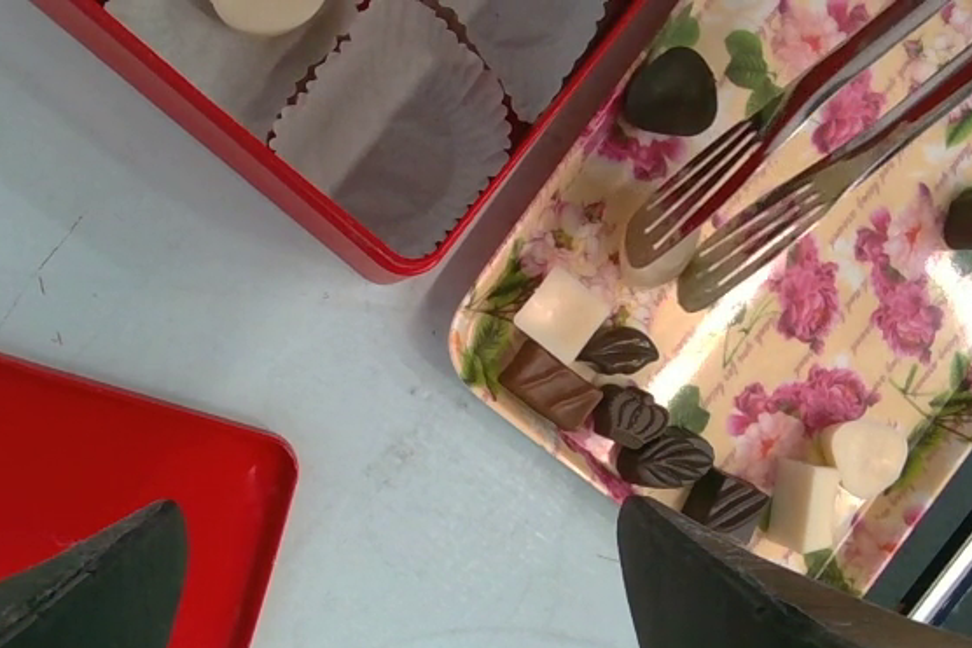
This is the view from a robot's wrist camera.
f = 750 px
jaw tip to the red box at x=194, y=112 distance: 145 mm
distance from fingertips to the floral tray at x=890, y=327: 270 mm
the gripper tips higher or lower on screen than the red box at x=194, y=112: lower
